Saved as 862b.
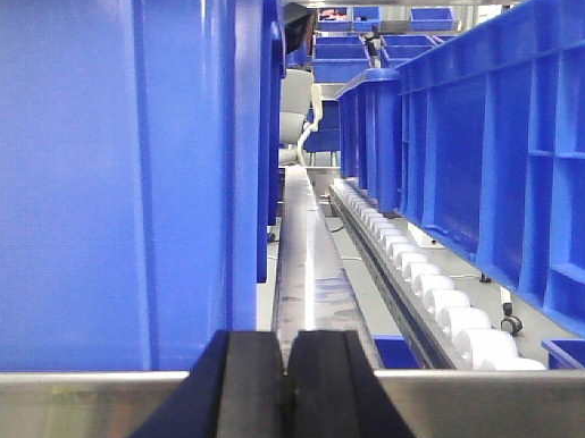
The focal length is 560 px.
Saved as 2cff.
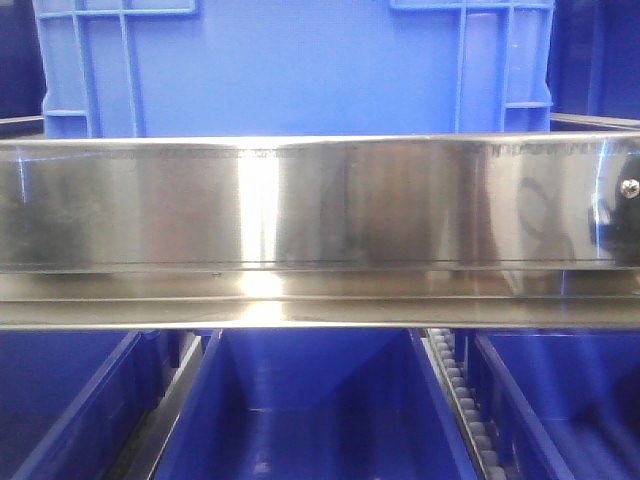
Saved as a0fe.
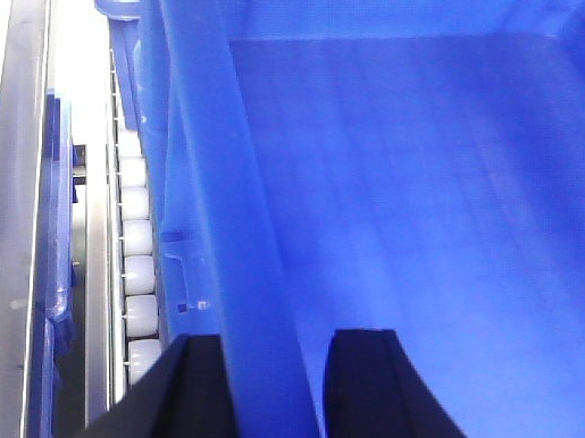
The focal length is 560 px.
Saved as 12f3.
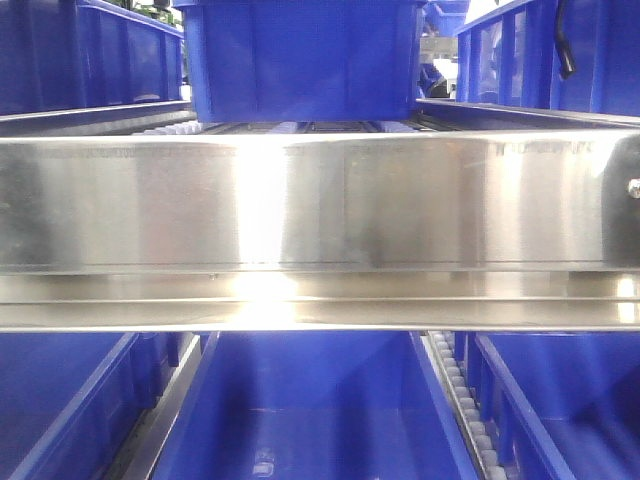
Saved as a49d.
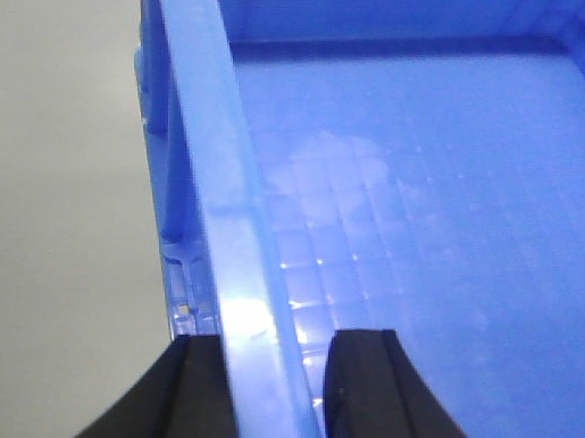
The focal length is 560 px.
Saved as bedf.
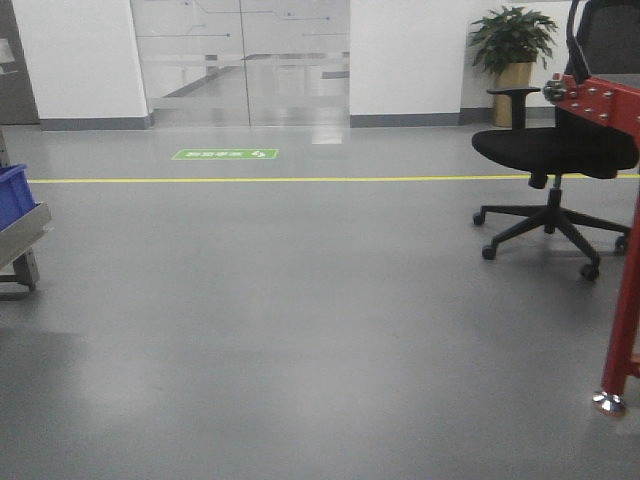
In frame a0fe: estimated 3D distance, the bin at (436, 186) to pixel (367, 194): 4.5cm
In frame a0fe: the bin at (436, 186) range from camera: 33.2cm
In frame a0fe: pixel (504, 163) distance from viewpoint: 35.0cm
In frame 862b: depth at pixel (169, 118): 20.4cm
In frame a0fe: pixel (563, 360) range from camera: 30.6cm
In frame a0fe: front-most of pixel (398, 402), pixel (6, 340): pixel (398, 402)
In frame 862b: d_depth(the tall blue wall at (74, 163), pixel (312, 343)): 9.3cm
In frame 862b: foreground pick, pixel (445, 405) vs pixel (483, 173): pixel (445, 405)
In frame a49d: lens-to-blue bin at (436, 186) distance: 33.9cm
